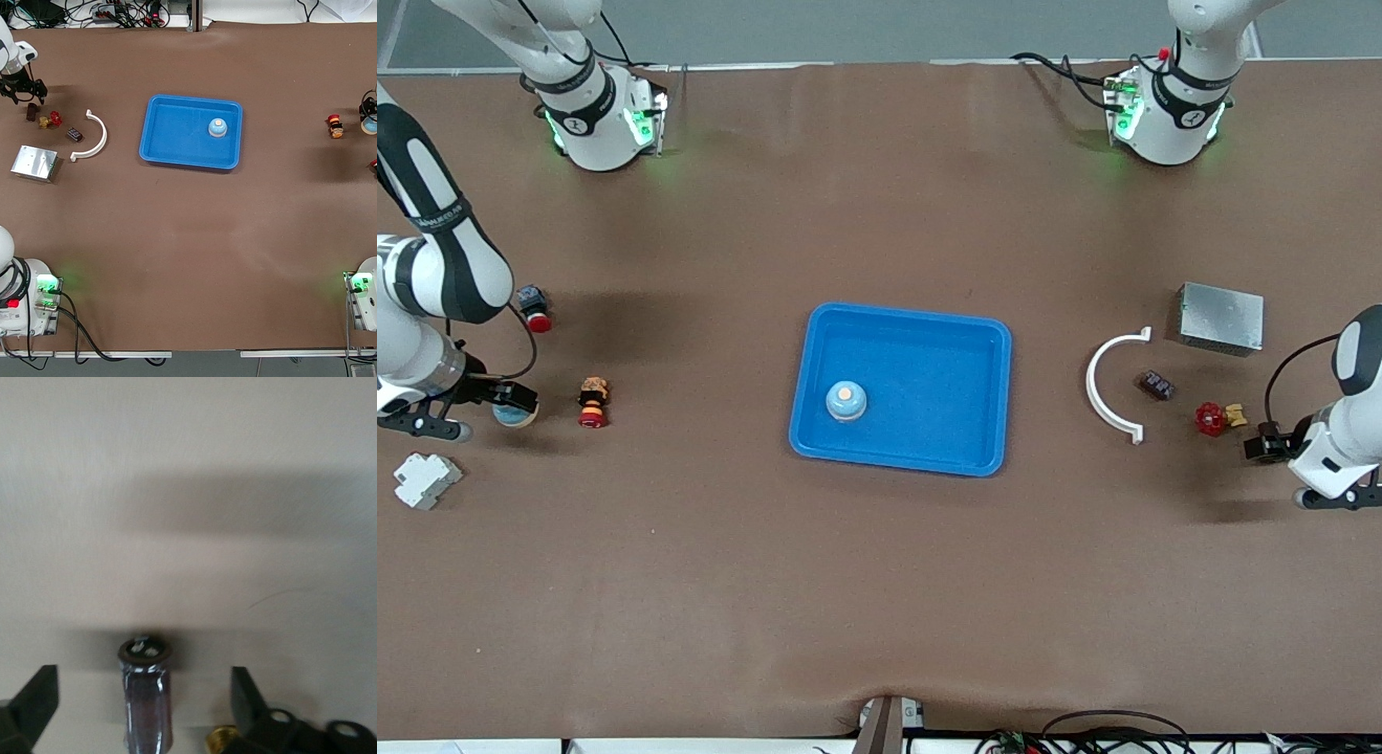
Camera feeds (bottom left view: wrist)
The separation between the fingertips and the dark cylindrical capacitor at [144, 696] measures 7 millimeters.
